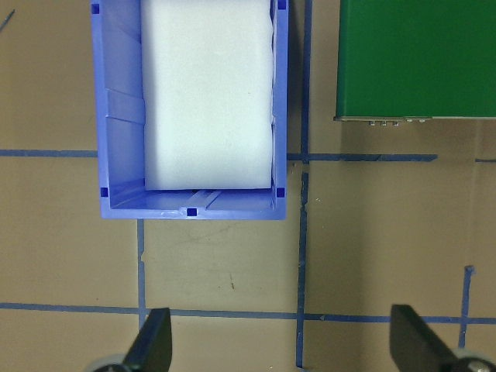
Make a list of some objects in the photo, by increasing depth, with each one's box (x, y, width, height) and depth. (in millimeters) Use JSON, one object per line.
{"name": "blue plastic bin", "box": [91, 0, 198, 219], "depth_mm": 408}
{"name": "green box", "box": [336, 0, 160, 121], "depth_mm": 420}
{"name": "white foam block", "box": [141, 0, 132, 190], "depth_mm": 471}

